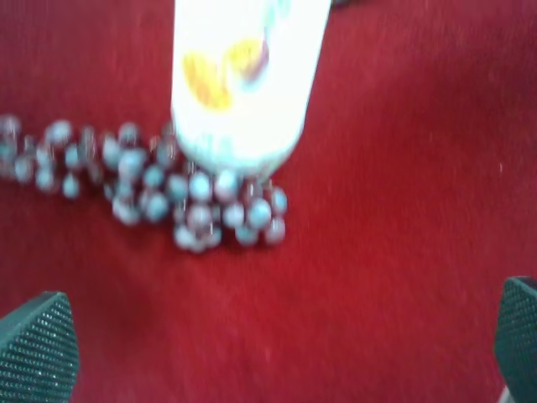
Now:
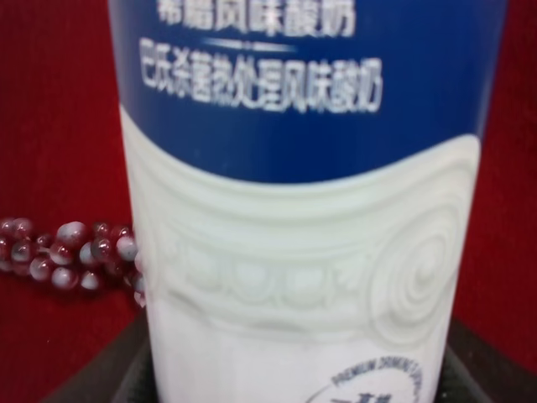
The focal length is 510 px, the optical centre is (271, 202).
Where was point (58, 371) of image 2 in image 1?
[31, 269]
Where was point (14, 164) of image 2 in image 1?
[8, 73]
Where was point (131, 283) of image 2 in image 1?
[110, 192]
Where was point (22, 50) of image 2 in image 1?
out of view
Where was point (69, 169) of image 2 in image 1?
[61, 83]
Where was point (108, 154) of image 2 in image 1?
[100, 73]
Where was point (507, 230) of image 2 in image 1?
[460, 181]
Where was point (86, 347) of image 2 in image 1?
[61, 249]
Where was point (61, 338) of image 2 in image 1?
[37, 240]
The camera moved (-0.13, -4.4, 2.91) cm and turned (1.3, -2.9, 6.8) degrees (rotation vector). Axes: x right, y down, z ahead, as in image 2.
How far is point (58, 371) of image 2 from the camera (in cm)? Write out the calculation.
In image 1: (31, 269)
Lens distortion: small
Without the rotation = (31, 269) rotated by (-1.3, 2.9, -6.8) degrees = (71, 305)
Disparity in y = 305 − 371 = -66 px
Pixels from centre = 305 − 202 = 103 px
Depth = (focal length × move down − pixels from centre × move ahead) ÷ disparity = (510 × (-4.4) − 103 × 2.91) ÷ (-66) = (-2244 − 299.73) ÷ (-66) = -2543.73 ÷ (-66) = 38.5 cm
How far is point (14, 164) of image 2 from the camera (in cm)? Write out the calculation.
In image 1: (8, 73)
Lens distortion: small
Without the rotation = (8, 73) rotated by (-1.3, 2.9, -6.8) degrees = (29, 118)
Disparity in y = 118 − 164 = -46 px
Pixels from centre = 118 − 202 = -84 px
Depth = (focal length × move down − pixels from centre × move ahead) ÷ disparity = (510 × (-4.4) − (-84) × 2.91) ÷ (-46) = (-2244 − (-244.44)) ÷ (-46) = -1999.56 ÷ (-46) = 43.5 cm
